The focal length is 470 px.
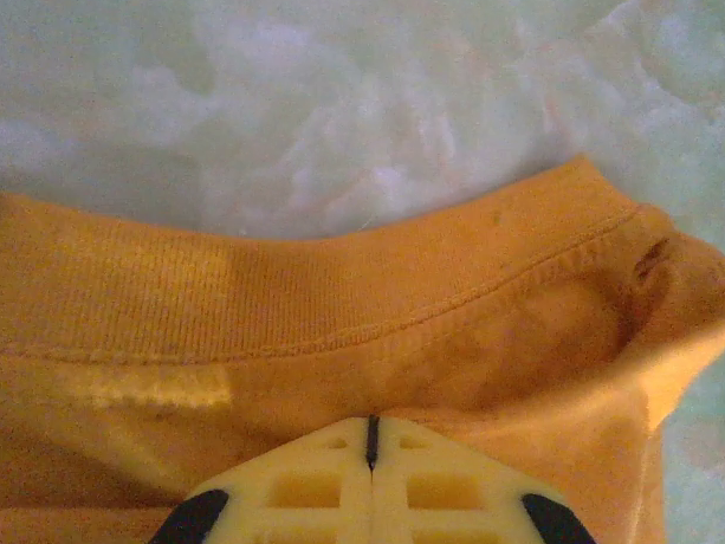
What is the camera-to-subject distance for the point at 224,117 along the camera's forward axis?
0.077 metres

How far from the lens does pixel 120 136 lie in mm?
70

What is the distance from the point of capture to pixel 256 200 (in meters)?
0.081

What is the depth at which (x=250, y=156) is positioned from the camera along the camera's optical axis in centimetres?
7.9

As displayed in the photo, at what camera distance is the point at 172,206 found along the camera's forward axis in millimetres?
74

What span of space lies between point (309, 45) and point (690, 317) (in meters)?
0.100

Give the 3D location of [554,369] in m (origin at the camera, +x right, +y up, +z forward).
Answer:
(0.046, -0.024, 0.112)

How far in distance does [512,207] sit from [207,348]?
0.239 feet

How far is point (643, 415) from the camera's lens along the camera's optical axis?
0.366 ft

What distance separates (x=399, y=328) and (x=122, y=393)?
0.049 m

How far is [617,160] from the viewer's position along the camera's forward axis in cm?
12.5

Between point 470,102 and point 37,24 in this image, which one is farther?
point 470,102

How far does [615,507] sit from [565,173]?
9.0 centimetres

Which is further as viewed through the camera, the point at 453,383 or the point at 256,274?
the point at 453,383

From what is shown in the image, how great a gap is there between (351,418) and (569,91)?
9.4 cm

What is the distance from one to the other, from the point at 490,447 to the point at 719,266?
0.068 metres

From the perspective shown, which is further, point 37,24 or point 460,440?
point 460,440

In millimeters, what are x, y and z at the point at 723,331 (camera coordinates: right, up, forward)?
(78, -13, 99)

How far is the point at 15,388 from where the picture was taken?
0.064 meters

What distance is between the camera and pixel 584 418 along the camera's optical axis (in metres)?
0.105

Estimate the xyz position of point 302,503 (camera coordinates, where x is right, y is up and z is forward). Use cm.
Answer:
(-0.9, -3.6, 7.2)
